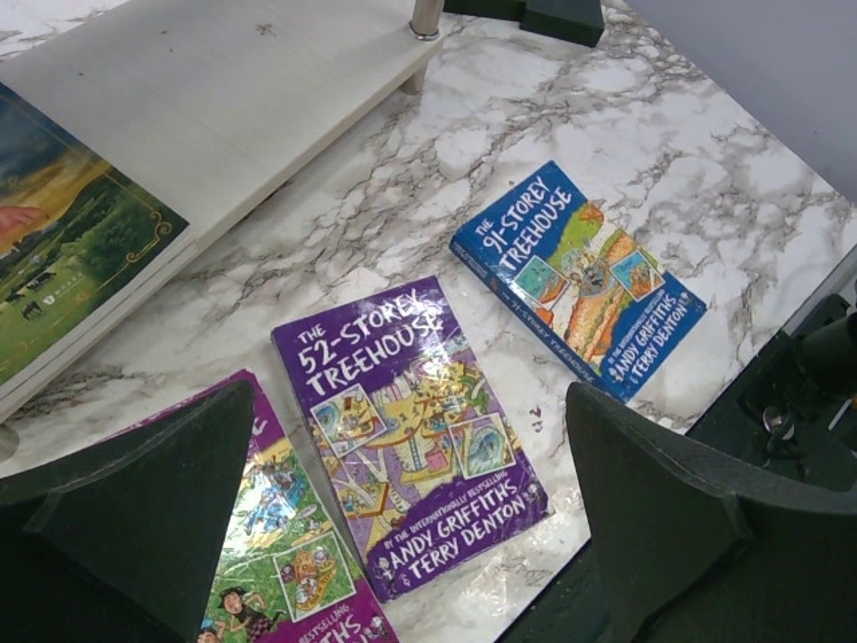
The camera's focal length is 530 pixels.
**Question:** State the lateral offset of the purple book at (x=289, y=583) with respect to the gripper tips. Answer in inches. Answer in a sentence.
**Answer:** The lateral shift required before the jaws line up with the purple book at (x=289, y=583) is 3.0 inches left.

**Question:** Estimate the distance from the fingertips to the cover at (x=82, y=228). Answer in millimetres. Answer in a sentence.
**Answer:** The cover at (x=82, y=228) is located 262 millimetres from the end effector's fingertips.

